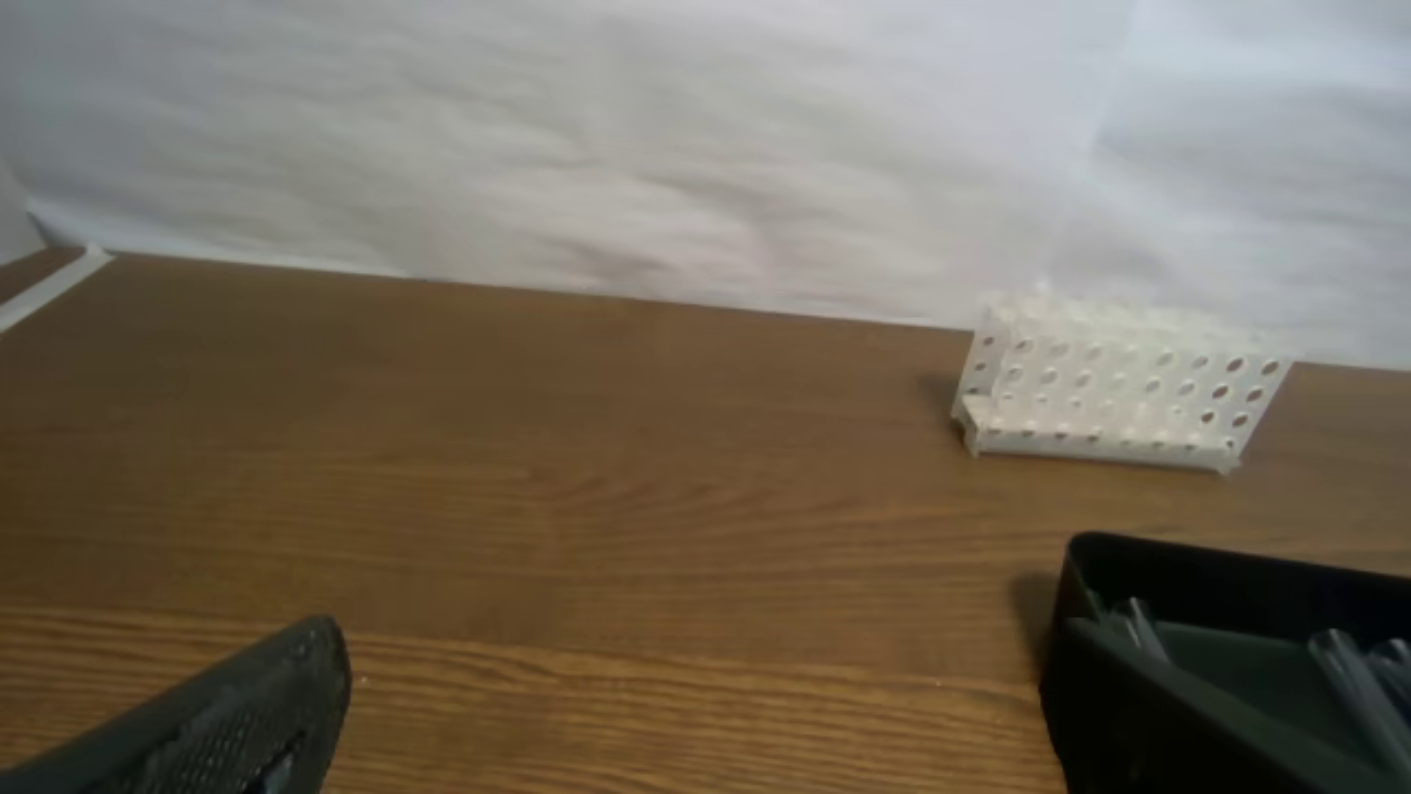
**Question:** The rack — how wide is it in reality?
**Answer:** 10.2 centimeters

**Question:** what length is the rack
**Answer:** 19.4 centimeters

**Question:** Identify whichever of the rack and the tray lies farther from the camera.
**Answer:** the rack

